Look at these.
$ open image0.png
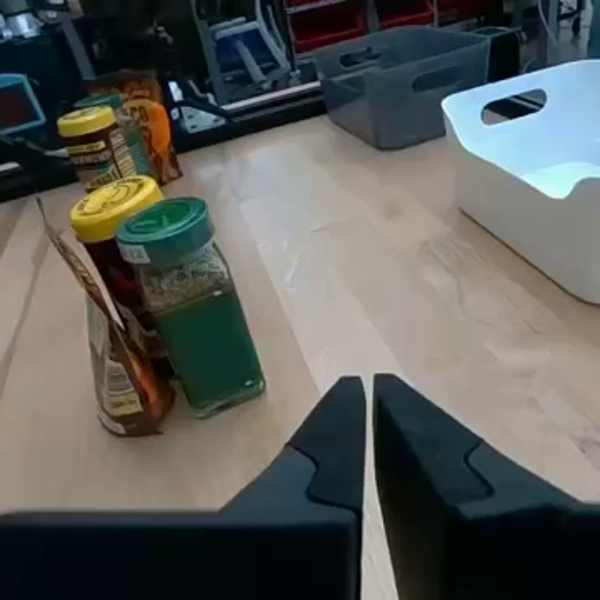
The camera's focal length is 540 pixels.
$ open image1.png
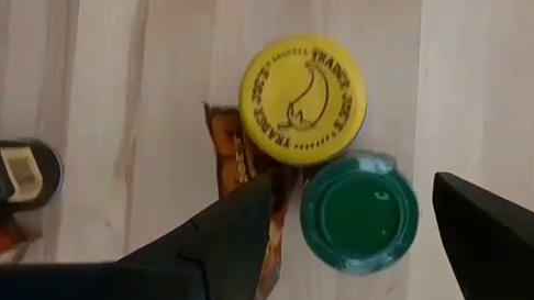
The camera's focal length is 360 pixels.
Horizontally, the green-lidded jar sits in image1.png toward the right.
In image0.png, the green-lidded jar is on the left.
